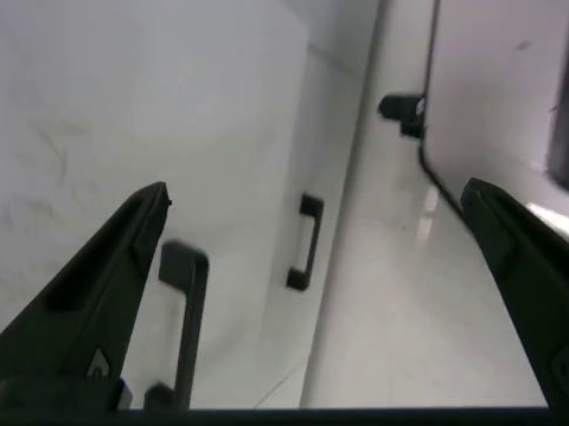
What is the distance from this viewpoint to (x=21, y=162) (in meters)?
0.139

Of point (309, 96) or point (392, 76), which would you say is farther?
point (392, 76)

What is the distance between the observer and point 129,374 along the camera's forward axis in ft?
0.667

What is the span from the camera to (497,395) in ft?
1.569

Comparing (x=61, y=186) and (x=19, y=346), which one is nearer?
(x=19, y=346)

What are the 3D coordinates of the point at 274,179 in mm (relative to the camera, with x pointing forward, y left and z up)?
(277, 7, 23)

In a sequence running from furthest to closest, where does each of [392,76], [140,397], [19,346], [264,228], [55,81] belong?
[392,76]
[264,228]
[140,397]
[55,81]
[19,346]

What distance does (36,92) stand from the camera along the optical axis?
138 millimetres

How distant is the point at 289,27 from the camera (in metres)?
0.256

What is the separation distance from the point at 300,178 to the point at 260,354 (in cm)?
14.6

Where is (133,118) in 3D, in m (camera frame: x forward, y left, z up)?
(0.172, 0.066, 0.041)

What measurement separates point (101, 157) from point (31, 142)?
2.8cm

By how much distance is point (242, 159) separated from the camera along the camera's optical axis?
0.795ft

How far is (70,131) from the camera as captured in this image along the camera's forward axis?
0.151 metres

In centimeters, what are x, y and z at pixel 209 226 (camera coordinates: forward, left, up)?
(22.9, 4.4, -0.8)

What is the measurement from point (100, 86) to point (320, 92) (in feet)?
0.618

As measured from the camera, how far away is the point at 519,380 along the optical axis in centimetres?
47.0

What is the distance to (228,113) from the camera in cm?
22.2

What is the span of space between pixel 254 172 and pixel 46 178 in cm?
12.9

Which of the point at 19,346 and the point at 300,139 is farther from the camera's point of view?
the point at 300,139

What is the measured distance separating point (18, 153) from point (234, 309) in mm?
169

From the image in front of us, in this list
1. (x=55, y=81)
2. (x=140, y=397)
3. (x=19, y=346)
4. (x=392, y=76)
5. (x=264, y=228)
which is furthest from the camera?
(x=392, y=76)

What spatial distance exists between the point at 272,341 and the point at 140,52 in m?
0.240
